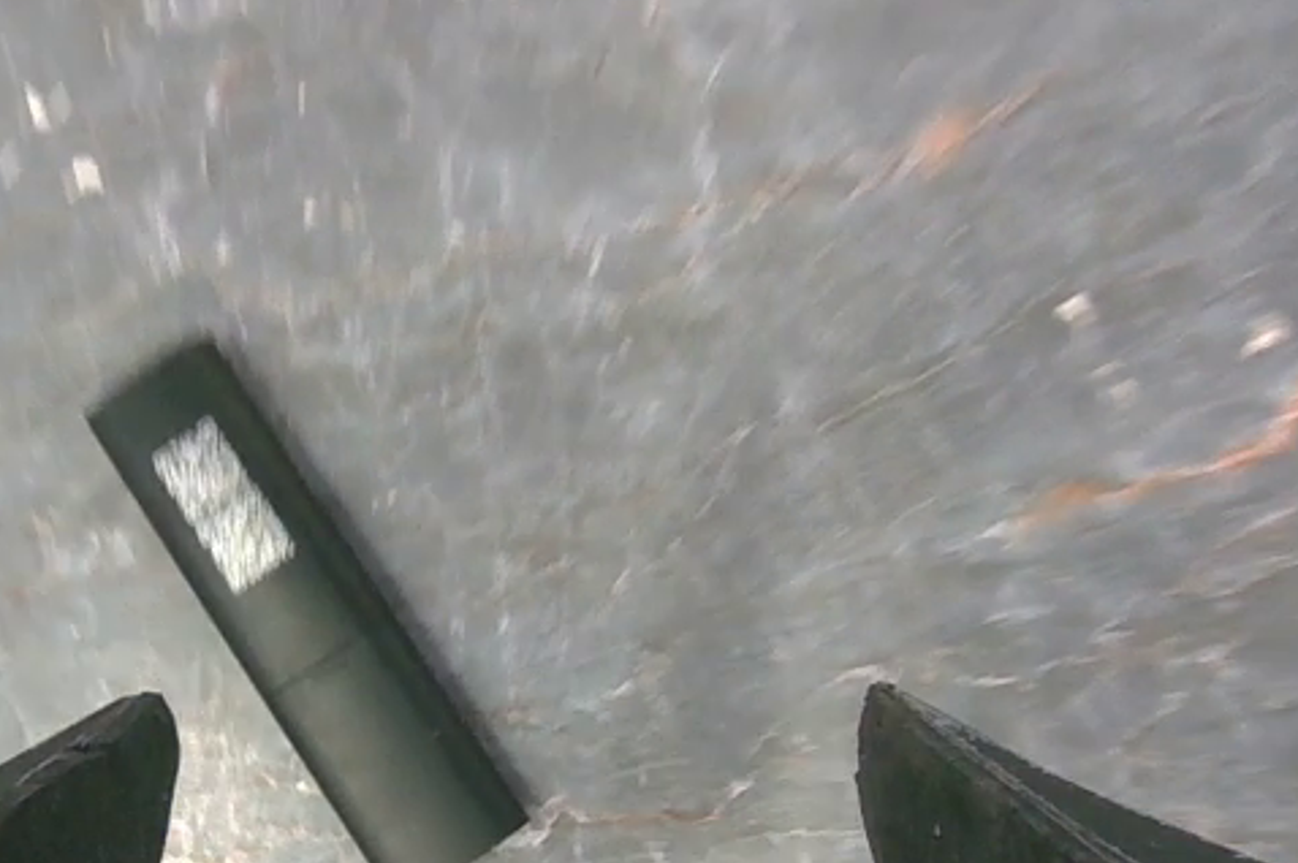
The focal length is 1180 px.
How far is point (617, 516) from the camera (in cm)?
30.5
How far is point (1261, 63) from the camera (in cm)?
30.3
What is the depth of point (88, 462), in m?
0.317
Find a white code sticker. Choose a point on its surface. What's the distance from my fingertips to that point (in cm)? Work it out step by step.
Where the fingertips would meet: pixel (512, 720), depth ~ 14.9 cm
White code sticker: pixel (196, 465), depth ~ 30.6 cm
Forward = object depth - fingertip depth = 30.6 - 14.9 = 15.7 cm
Right of the fingertips ~ -8.4 cm
Down from the fingertips ~ -4.8 cm
Distance = sqrt(forward**2 + right**2 + down**2) = sqrt(15.7**2 + (-8.4)**2 + (-4.8)**2) = 18.4 cm
